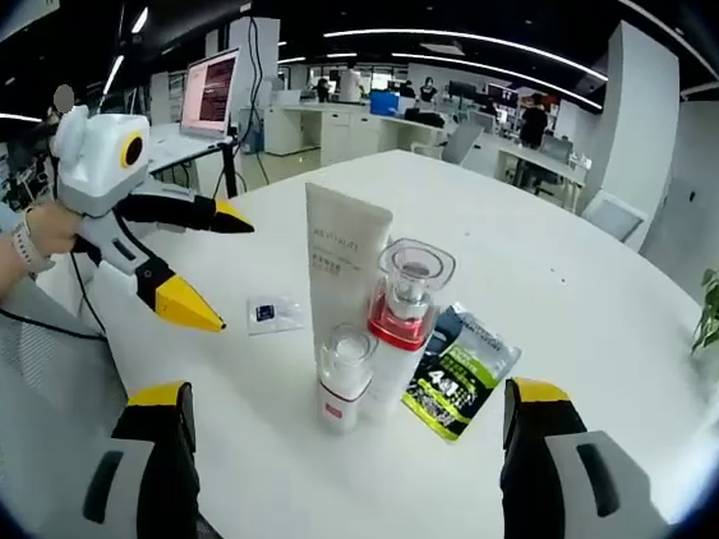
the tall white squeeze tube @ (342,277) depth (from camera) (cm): 16.7
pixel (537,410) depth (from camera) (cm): 7.0
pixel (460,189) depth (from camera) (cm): 74.8
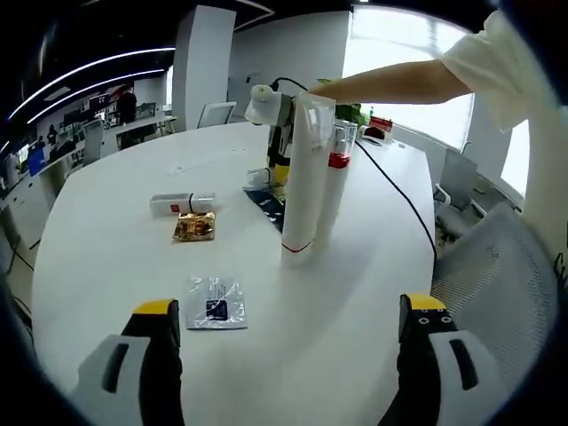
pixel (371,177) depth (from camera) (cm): 51.6
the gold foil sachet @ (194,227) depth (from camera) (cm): 26.0
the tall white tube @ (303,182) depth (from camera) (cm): 15.8
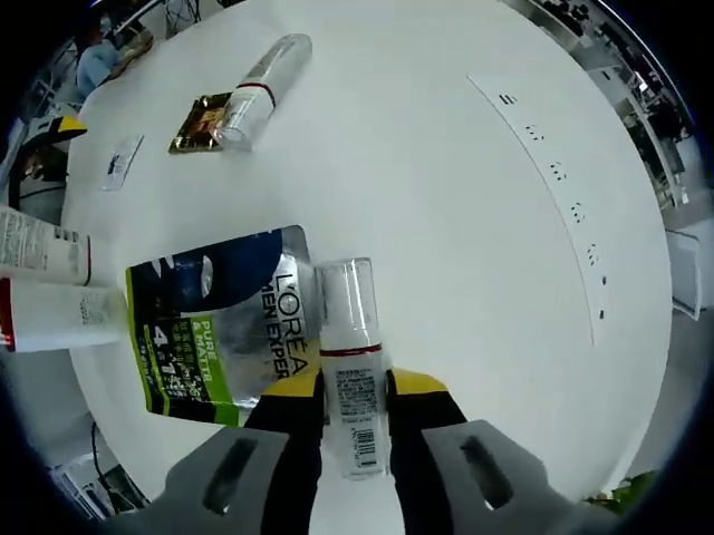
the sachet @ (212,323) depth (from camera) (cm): 11.9
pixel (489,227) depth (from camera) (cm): 13.2
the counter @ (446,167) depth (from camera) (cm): 13.6
